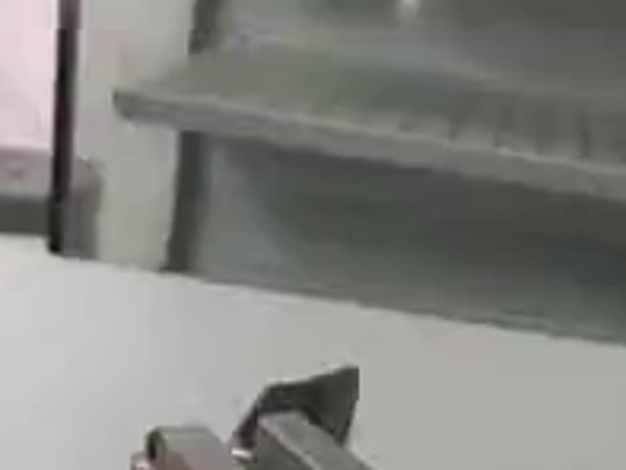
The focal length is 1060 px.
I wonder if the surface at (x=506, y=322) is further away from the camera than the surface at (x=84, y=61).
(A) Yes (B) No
A
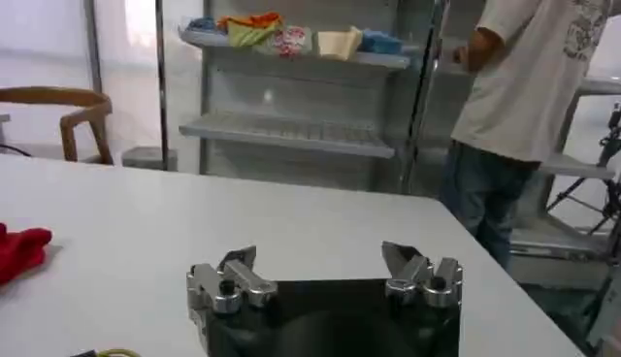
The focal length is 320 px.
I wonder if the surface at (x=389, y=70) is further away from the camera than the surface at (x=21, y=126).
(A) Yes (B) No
B
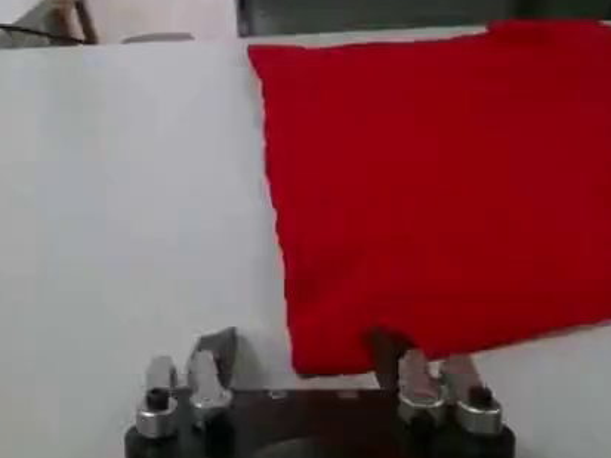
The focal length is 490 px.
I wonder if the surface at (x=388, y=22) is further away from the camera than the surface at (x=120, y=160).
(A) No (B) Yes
B
